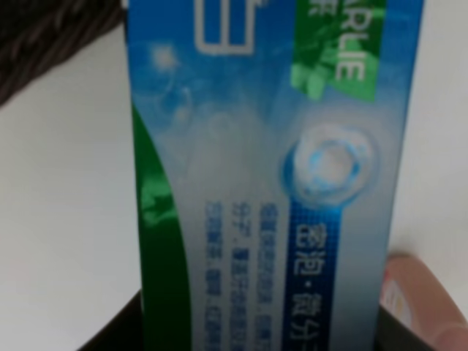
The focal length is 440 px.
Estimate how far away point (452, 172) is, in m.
0.278
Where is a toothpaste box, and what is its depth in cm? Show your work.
Pixel: (270, 102)
Endpoints: (137, 175), (396, 175)
Span in pixels = 396 - 137 = 259 px
Actual span ≈ 4.5 cm
Distance from the camera = focal length · actual span / span in pixels = 440 · 4.5 / 259 = 7.6 cm
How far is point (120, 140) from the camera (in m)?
0.267
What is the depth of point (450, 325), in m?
0.218
